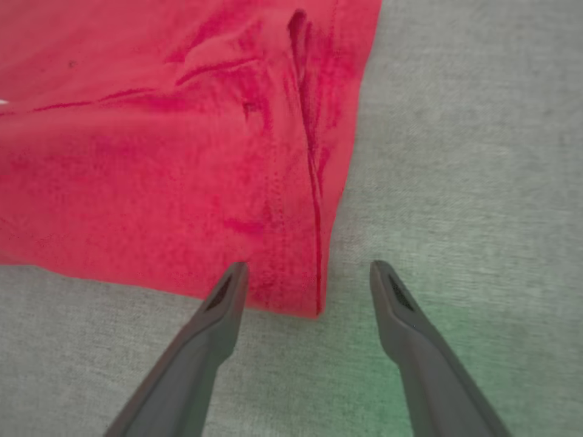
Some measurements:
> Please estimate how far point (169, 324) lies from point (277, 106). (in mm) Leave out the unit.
101
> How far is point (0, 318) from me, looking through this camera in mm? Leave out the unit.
142
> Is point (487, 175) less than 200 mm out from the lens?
Yes.
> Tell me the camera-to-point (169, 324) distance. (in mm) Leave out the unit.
128
